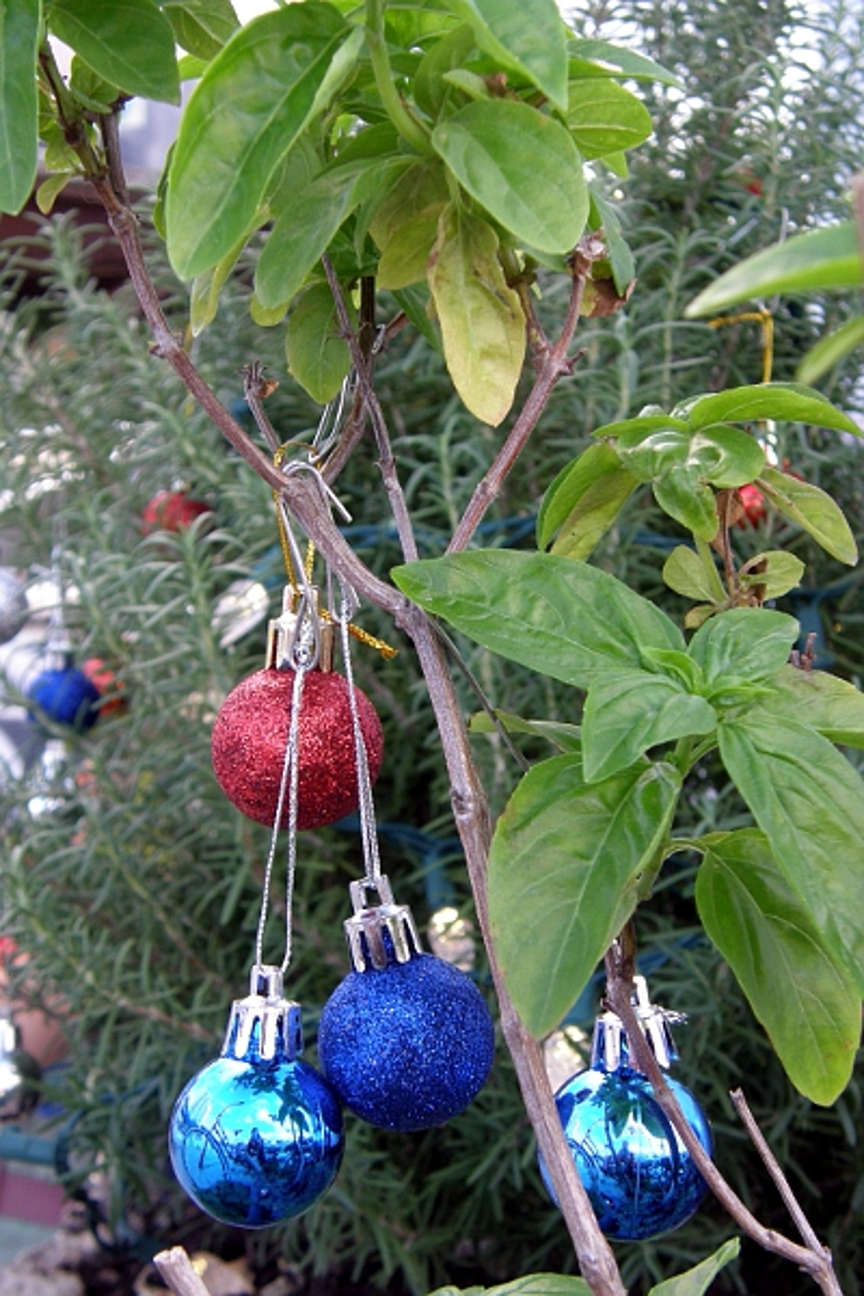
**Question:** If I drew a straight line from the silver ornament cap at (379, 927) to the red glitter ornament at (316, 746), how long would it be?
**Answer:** 3.4 cm.

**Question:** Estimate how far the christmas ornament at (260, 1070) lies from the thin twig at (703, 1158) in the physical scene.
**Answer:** 7.6 cm.

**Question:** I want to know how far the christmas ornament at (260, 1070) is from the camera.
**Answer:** 30.8 cm.

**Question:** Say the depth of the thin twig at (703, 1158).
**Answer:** 28.7 cm.

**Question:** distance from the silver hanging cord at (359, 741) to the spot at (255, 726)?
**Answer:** 2.1 cm.

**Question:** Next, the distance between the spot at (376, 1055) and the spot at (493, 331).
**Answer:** 12.1 cm.

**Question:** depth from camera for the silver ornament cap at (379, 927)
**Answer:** 31.7 cm.

